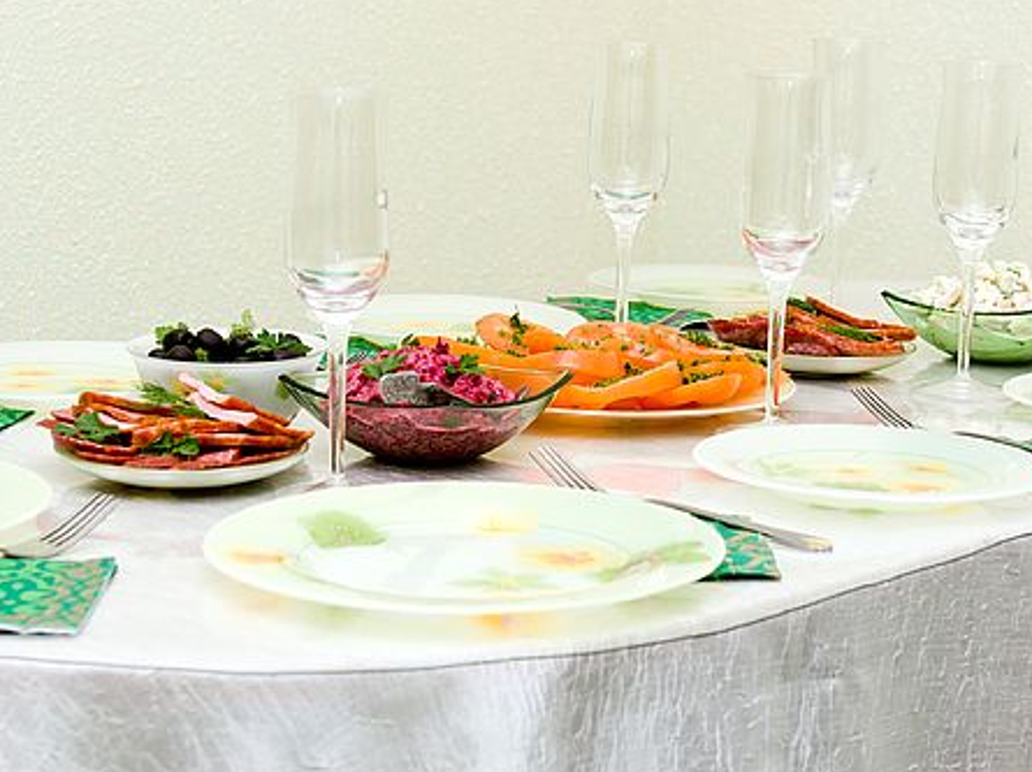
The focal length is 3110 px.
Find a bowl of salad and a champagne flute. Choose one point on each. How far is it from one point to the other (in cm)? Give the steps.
Bowl of salad: pixel (430, 404), depth ~ 172.8 cm
Champagne flute: pixel (337, 230), depth ~ 162.4 cm
Offset in the image plane ~ 10.2 cm
Depth offset = 172.8 - 162.4 = 10.4 cm
Straight-line distance = sqrt(offset in the image plane**2 + depth offset**2) = sqrt(10.2**2 + 10.4**2) = 14.6 cm
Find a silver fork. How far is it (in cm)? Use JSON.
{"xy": [15, 550], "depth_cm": 155.3}
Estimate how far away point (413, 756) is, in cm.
140.5
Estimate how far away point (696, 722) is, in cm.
146.7
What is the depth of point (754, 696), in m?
1.50
